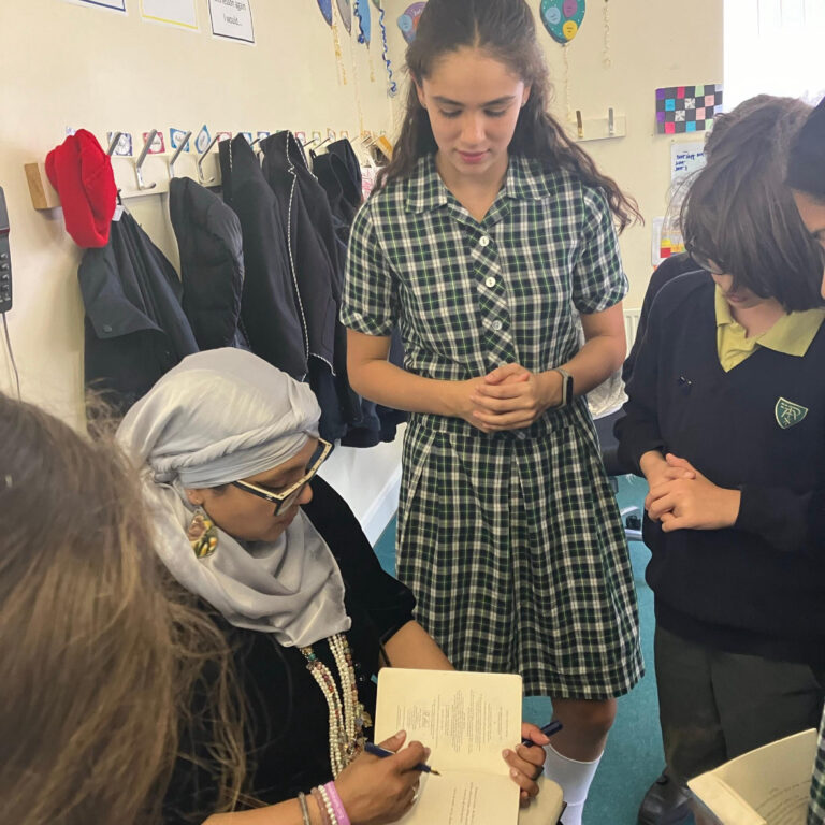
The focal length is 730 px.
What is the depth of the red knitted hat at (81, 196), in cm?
140.9
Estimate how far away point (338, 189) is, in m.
2.486
